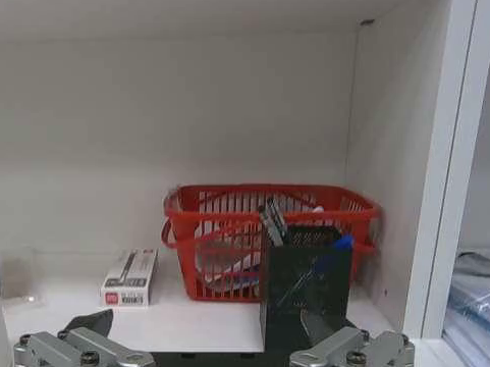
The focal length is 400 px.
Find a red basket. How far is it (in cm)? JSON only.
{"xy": [212, 220], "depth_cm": 43.1}
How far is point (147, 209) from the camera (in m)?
0.629
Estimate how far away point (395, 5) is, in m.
0.410
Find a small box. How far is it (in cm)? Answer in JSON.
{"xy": [126, 284], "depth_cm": 48.0}
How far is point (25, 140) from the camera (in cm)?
61.3
